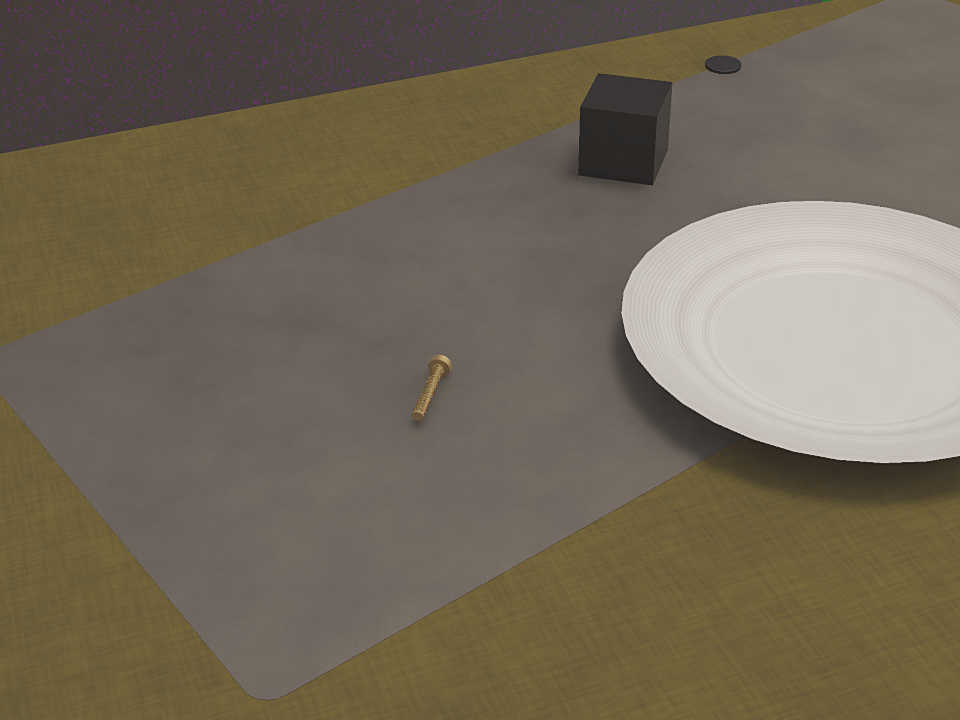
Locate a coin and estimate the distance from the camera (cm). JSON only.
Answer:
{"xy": [723, 64], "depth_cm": 85.5}

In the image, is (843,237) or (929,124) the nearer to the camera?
(843,237)

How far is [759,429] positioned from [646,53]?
1.197 feet

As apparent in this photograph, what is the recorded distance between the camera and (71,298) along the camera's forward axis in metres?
0.681

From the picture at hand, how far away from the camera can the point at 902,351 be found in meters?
0.631

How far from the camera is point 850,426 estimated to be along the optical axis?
23.12 inches

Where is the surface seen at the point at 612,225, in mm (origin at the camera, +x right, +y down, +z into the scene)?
(64, -65, 722)

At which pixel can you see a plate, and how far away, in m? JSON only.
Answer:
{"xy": [809, 327], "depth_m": 0.646}

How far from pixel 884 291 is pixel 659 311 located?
0.107 meters

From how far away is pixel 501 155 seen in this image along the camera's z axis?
2.556ft

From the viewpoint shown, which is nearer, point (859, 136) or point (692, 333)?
point (692, 333)

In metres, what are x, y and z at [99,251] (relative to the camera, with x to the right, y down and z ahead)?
(-0.182, -0.052, 0.712)

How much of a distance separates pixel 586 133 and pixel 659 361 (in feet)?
0.589

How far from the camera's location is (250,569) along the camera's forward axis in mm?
540

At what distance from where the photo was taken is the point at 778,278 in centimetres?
67.6

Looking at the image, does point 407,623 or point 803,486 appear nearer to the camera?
point 407,623

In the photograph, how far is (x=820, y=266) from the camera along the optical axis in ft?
2.234

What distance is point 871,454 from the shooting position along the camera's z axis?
55.9 cm

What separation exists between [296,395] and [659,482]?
156mm
